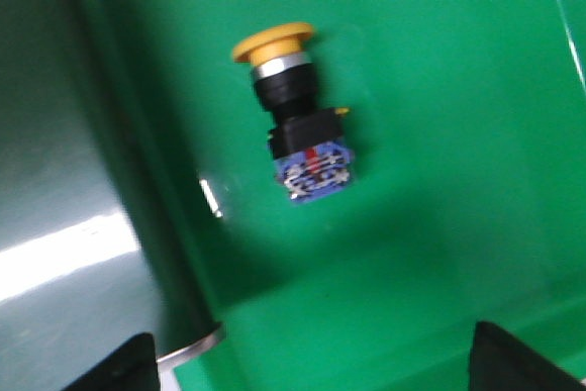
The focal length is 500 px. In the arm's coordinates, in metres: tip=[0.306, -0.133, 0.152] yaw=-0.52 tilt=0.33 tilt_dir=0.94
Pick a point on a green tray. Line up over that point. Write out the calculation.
Green tray: at (415, 304)
Going straight down, the gripper lands at: (311, 285)
Offset right in the picture ≈ 0.055 m
Offset up in the picture ≈ -0.012 m
Picture right, in the arm's axes = (cos(yaw), sin(yaw)) = (cos(-0.52), sin(-0.52)) = (0.868, -0.497)
Picture up, in the arm's axes = (-sin(yaw), cos(yaw)) = (0.497, 0.868)
Move = offset right × picture right + offset up × picture up = 0.055 × (0.868, -0.497) + (-0.012) × (0.497, 0.868) = (0.042, -0.038) m
Target = tip + move = (0.306, -0.133) + (0.042, -0.038) = (0.348, -0.171) m
Distance to move = √(0.042² + (-0.038)²) = 0.057 m
Lined up already (within 0.02 m)? 0.057 ≥ 0.02, so no
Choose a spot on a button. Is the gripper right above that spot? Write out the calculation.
Button: at (295, 115)
Going straight down, the gripper lands at: (311, 285)
Offset right in the picture ≈ -0.005 m
Offset up in the picture ≈ 0.081 m
Picture right, in the arm's axes = (cos(yaw), sin(yaw)) = (cos(-0.52), sin(-0.52)) = (0.868, -0.497)
Picture up, in the arm's axes = (-sin(yaw), cos(yaw)) = (0.497, 0.868)
Move = offset right × picture right + offset up × picture up = -0.005 × (0.868, -0.497) + 0.081 × (0.497, 0.868) = (0.036, 0.073) m
Target = tip + move = (0.306, -0.133) + (0.036, 0.073) = (0.342, -0.060) m
Distance to move = √(0.036² + 0.073²) = 0.081 m
Lined up (within 0.02 m)? 0.081 ≥ 0.02, so no
